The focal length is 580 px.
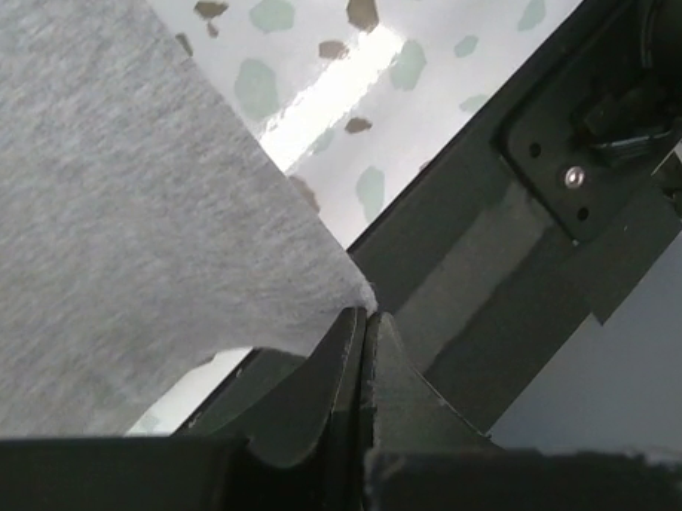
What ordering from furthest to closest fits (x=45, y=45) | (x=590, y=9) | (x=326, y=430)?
(x=590, y=9)
(x=45, y=45)
(x=326, y=430)

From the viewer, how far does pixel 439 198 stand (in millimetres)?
236

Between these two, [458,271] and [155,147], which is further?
[458,271]

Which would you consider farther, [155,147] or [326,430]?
[155,147]

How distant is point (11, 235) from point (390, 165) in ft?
0.431

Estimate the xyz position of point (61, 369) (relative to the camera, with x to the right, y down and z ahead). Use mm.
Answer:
(-94, 38, 208)

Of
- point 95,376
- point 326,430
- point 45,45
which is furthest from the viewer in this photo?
point 95,376

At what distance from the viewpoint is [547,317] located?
26.4 centimetres

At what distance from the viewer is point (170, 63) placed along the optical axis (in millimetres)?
193

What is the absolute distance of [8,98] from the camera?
0.182 meters

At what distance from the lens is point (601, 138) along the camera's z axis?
231mm

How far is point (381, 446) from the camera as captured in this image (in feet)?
0.229

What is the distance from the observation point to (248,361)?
231 millimetres

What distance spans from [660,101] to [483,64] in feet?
0.266

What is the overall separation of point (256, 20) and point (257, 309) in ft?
0.329

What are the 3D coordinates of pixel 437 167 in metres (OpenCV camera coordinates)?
(0.040, -0.036, 0.233)

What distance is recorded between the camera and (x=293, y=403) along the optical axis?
0.293ft

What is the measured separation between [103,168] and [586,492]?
7.50 inches

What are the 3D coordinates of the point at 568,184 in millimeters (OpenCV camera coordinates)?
(97, -30, 238)

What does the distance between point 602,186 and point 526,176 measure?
0.039 meters

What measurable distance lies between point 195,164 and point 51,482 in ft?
0.572

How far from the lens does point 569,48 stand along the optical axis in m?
0.237
